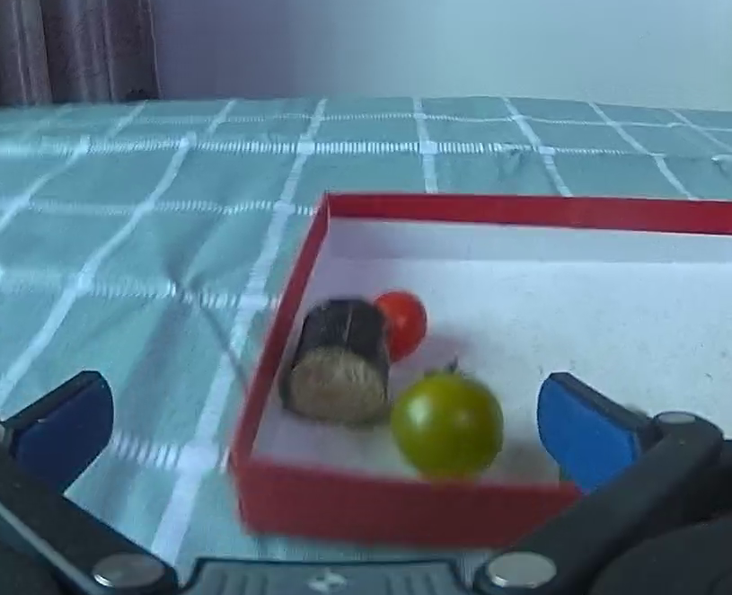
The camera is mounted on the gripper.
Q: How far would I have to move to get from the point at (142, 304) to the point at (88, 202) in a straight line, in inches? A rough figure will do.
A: The point at (142, 304) and the point at (88, 202) are 6 inches apart.
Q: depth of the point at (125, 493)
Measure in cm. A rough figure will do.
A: Seen from the camera, the point at (125, 493) lies at a depth of 20 centimetres.
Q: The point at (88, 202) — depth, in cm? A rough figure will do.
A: Relative to the camera, the point at (88, 202) sits at a depth of 40 centimetres.
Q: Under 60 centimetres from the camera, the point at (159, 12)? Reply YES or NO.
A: NO
